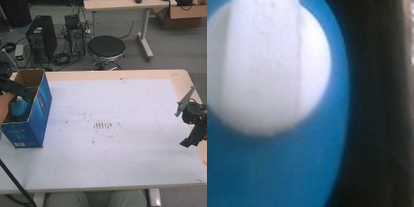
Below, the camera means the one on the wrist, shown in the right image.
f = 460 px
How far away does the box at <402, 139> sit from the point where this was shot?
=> Approximately 0.147 m.
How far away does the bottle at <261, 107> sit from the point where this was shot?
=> Approximately 0.104 m.
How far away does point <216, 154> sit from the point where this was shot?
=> Approximately 0.122 m.
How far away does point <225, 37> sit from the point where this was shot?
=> Approximately 0.099 m.
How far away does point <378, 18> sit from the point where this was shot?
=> Approximately 0.161 m.
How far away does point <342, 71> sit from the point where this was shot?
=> Approximately 0.119 m.
